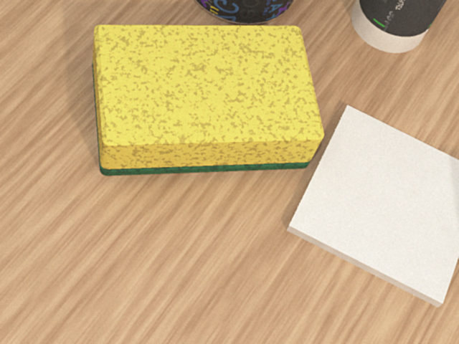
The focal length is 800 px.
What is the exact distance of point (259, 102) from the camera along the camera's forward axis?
38.9cm

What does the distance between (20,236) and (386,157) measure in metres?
0.19

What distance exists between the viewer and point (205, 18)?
1.477ft

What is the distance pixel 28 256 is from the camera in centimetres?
36.5

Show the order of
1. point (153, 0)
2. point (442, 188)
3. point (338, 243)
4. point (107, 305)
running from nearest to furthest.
point (107, 305) → point (338, 243) → point (442, 188) → point (153, 0)

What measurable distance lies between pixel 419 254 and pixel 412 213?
0.02m

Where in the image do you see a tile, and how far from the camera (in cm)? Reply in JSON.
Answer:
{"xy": [385, 206], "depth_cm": 40.6}

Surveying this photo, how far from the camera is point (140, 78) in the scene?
1.258 ft

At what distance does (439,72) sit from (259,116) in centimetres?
13.5

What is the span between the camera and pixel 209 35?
1.324ft

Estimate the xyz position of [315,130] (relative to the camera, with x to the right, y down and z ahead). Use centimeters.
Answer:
(4.2, -2.0, 38.8)

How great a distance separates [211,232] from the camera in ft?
1.27

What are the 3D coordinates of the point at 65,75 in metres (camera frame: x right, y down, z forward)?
(-0.085, -0.050, 0.415)

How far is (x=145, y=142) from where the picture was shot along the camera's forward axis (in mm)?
369

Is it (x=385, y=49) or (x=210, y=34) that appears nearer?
(x=210, y=34)

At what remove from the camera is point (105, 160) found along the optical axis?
0.38m

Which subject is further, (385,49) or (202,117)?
(385,49)

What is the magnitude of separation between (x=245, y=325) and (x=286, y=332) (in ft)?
0.06
